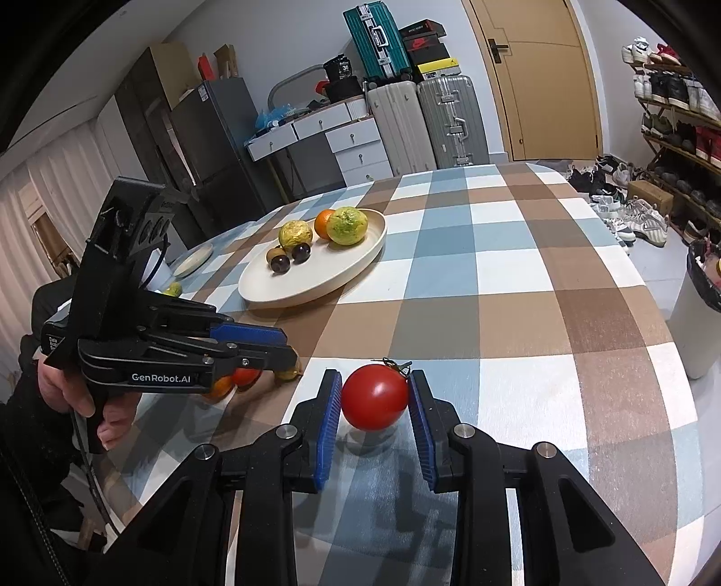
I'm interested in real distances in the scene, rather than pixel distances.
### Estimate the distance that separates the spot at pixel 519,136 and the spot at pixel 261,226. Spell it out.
two hundred thirteen centimetres

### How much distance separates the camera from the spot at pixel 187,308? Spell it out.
eighteen centimetres

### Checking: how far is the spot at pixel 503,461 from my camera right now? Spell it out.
seven centimetres

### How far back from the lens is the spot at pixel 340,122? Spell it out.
one hundred forty-nine centimetres

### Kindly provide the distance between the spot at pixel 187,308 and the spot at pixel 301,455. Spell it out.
seventeen centimetres

